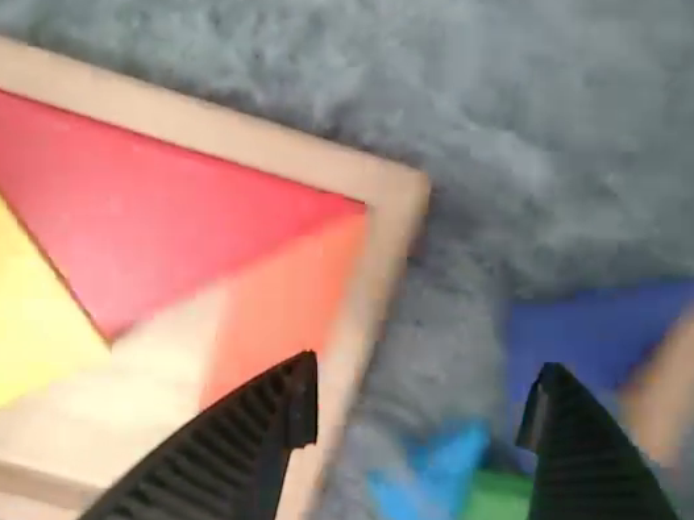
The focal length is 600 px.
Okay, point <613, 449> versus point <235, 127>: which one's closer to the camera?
That's point <613, 449>.

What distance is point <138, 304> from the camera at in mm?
140 mm or so.

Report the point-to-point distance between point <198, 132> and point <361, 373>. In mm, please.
67 mm

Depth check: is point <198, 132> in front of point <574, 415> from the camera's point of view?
No.

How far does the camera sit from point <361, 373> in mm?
Somewhere near 144 mm.

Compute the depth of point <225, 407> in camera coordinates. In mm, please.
Close to 103 mm.

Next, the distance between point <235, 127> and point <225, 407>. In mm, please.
~59 mm

